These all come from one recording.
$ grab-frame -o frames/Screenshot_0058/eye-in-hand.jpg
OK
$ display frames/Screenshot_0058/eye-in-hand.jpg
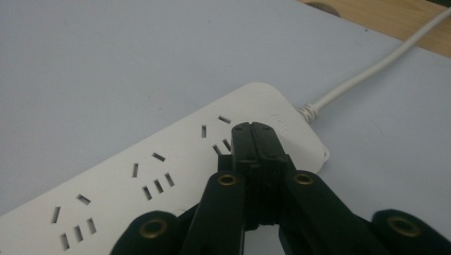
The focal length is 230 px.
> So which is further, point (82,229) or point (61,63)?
point (61,63)
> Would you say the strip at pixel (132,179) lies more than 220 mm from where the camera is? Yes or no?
no
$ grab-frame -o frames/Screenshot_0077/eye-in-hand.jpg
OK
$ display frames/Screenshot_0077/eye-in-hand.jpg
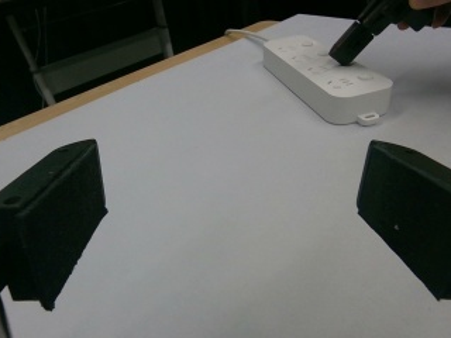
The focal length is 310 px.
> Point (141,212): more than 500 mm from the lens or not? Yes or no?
no
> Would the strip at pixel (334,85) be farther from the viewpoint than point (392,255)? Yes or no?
yes
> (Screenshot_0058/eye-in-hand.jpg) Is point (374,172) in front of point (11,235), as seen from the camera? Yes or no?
no
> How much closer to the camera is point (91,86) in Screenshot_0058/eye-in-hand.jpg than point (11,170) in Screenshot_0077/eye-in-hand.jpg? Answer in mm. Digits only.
138
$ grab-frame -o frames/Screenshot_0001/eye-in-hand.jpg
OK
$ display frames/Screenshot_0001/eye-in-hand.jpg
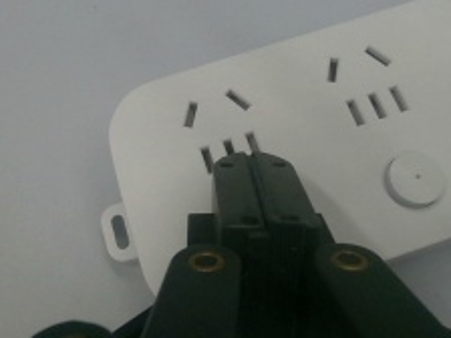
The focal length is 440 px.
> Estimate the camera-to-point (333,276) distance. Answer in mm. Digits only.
68
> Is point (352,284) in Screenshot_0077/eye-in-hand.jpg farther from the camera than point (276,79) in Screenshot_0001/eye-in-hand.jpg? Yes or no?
yes
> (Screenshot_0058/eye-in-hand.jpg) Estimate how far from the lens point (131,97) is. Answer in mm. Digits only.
178
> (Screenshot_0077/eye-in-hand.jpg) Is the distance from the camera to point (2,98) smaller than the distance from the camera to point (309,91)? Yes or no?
no
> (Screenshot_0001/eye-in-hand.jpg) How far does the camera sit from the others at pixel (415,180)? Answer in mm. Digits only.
113
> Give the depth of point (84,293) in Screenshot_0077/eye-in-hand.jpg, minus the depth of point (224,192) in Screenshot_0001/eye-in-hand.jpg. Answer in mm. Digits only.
113
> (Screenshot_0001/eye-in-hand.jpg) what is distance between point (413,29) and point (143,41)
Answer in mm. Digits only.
93
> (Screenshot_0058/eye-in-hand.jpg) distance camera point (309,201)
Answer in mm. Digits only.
61
